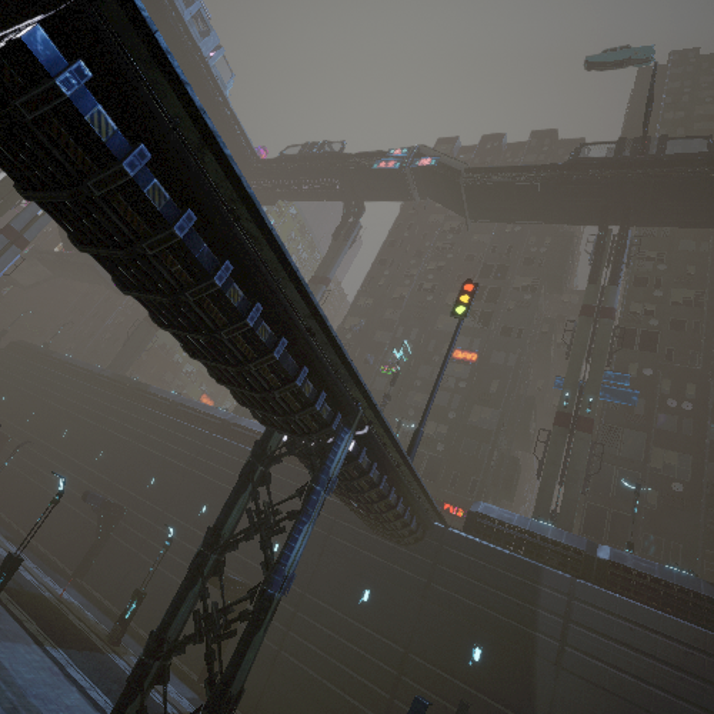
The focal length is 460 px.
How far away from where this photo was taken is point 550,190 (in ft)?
117

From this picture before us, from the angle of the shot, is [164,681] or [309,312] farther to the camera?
[164,681]

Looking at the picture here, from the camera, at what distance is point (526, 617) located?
22.1 meters

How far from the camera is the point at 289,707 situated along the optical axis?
75.6 feet

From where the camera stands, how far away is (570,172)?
3441cm

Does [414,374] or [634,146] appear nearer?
[634,146]

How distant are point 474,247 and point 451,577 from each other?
36625 mm

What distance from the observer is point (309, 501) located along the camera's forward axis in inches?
545

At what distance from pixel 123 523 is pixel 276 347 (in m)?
27.8

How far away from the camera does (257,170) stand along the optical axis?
50909 millimetres

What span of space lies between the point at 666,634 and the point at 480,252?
3765 centimetres

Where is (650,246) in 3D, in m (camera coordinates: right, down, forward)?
(25.89, -10.04, 42.36)

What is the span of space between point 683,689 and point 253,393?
67.4 feet

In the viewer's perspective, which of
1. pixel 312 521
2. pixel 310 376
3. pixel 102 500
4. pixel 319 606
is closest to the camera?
pixel 310 376

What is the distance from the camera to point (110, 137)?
651 cm

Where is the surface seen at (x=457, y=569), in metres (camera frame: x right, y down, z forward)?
(4.86, 10.43, 23.97)

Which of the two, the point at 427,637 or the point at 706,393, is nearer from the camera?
the point at 427,637

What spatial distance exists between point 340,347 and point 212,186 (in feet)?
18.5

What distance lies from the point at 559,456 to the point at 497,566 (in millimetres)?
9228

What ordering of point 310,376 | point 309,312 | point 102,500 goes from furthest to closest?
point 102,500 → point 310,376 → point 309,312

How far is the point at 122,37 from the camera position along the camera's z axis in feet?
20.9

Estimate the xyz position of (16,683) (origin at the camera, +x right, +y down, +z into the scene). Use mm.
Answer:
(-11067, 10507, 14671)

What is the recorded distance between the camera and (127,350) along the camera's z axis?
156ft
